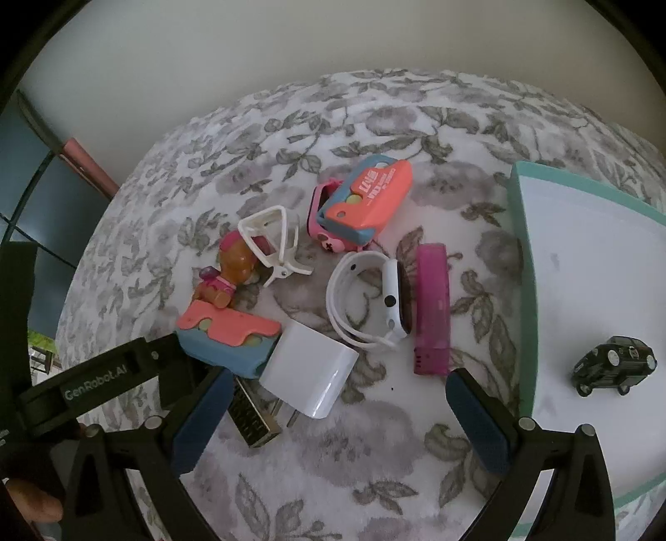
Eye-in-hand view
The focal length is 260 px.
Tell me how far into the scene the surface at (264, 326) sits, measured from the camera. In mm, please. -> about 154 mm
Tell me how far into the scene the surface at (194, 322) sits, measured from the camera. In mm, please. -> about 151 mm
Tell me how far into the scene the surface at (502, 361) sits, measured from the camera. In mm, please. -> about 125 mm
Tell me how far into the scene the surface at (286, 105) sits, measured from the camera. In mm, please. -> about 323 mm
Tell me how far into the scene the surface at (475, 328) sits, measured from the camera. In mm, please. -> about 137 mm
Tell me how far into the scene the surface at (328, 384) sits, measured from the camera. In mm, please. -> about 127 mm
